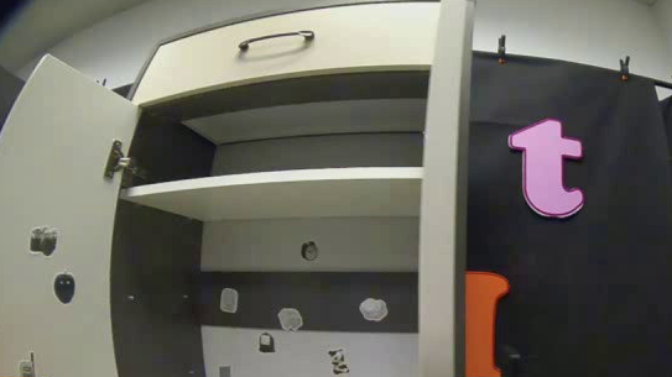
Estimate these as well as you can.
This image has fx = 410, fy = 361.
Along the camera's viewing axis, point (x=344, y=17) is 576 millimeters out.
From the lens, point (x=659, y=256) is about 662 millimeters away.
Checking point (x=649, y=58) against point (x=381, y=82), the farther from the camera turns out to be point (x=649, y=58).
Point (x=448, y=190) and point (x=477, y=220) differ in depth, and the closer of them is point (x=448, y=190).
